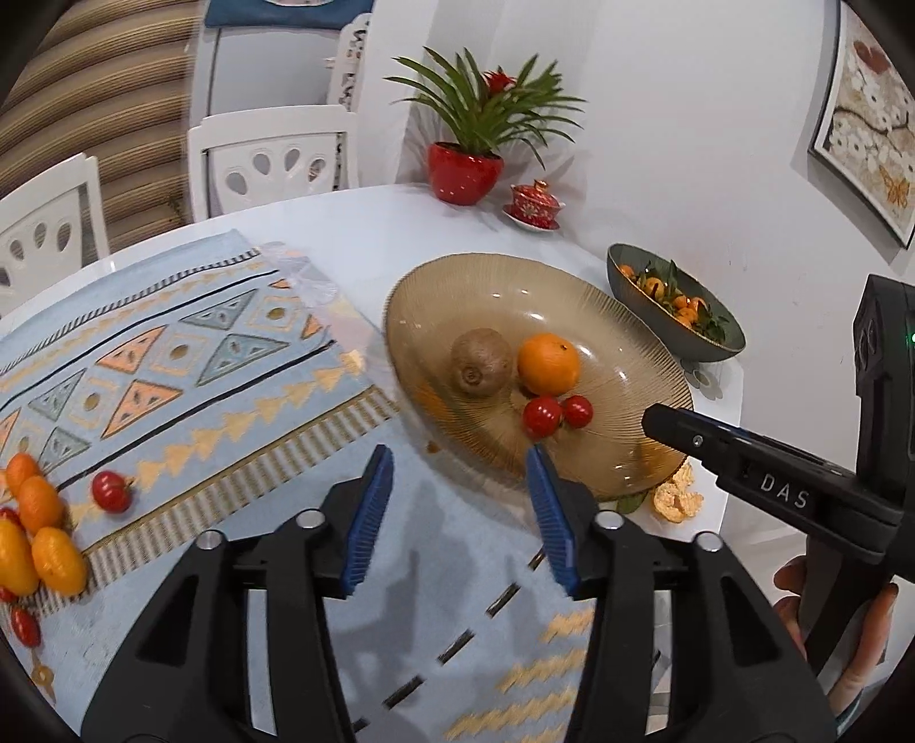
1. Which would use up more space in a suitcase: the red tomato located at <541, 416> or the red plant pot located at <462, 179>? Return JSON.
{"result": "the red plant pot"}
2. In a largest-first ranking, would it be wrong to place the red plant pot located at <462, 179> behind the kiwi? Return JSON.
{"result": "yes"}
